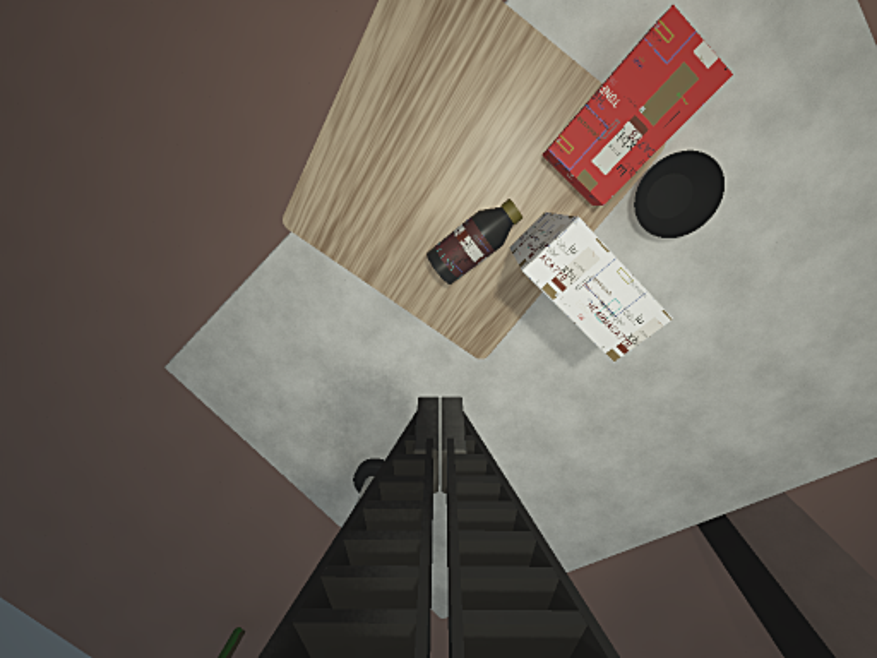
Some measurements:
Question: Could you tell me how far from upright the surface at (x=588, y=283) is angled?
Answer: 90°.

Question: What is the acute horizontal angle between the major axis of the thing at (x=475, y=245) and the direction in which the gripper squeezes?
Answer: 39°.

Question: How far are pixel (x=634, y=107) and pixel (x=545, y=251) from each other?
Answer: 20.8 centimeters.

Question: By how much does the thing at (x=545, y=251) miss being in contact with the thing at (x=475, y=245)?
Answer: 1.1 centimeters.

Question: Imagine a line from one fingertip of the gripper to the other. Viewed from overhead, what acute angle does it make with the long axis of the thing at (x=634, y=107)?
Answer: 50°.

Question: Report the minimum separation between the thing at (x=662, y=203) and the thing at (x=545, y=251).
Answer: 6.4 centimeters.

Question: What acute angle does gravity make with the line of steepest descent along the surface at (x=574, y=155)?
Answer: 90°.

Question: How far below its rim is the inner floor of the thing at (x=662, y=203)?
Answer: 2.0 centimeters.

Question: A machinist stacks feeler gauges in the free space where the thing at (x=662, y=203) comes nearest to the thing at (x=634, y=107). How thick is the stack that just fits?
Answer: 1.2 centimeters.

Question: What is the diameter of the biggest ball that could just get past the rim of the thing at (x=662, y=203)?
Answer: 9.3 centimeters.

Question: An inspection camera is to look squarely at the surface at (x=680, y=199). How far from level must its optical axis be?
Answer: 89°.

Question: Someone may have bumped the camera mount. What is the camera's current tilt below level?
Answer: 68°.

